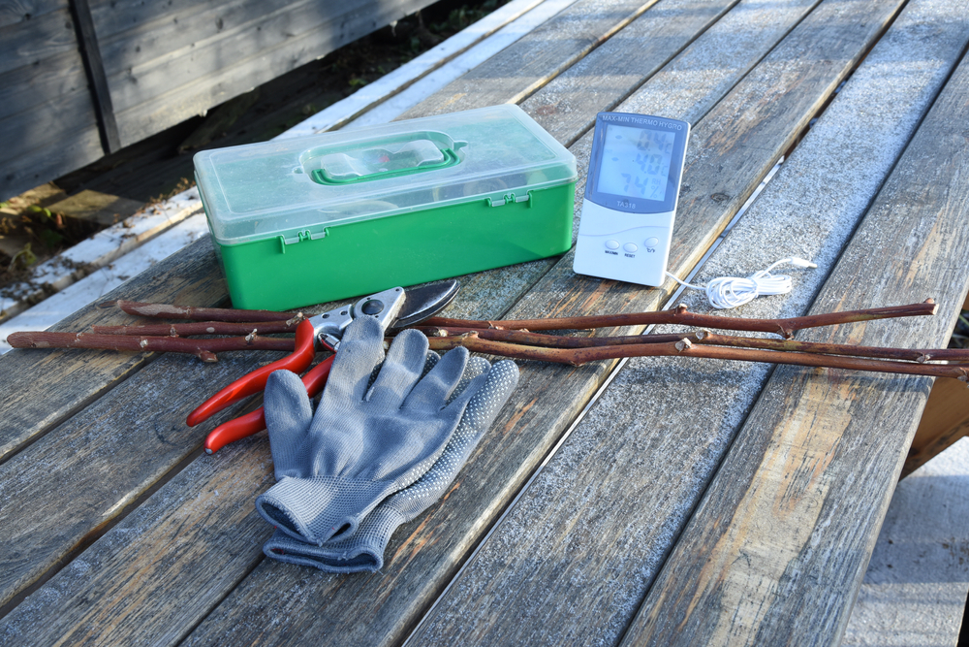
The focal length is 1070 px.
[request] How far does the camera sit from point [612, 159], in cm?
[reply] 70.8 cm
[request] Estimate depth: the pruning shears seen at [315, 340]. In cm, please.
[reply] 65.6 cm
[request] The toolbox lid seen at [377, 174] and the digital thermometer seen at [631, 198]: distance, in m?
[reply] 0.168 m
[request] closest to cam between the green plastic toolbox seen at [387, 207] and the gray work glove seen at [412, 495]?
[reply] the gray work glove
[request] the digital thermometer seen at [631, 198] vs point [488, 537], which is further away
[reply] the digital thermometer seen at [631, 198]
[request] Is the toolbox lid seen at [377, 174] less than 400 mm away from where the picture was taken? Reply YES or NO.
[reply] NO
